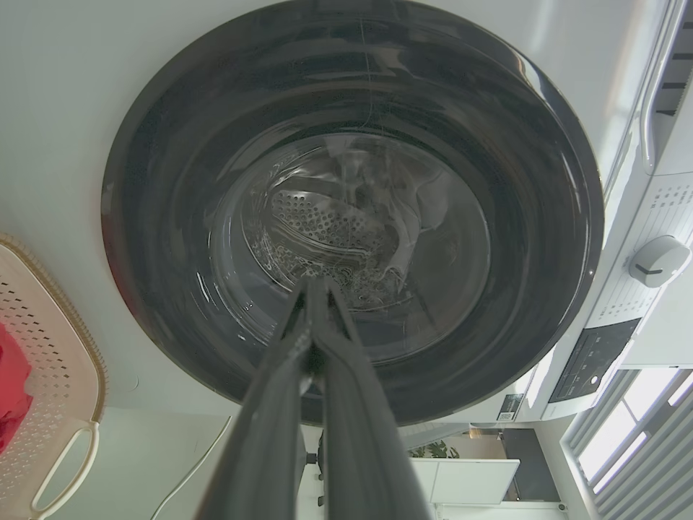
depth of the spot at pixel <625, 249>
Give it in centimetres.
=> 39.5 centimetres.
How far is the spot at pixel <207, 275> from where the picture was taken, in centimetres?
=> 37.3 centimetres.
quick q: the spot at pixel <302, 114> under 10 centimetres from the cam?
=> No.
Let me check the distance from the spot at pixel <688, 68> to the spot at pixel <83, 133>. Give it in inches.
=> 20.1 inches.
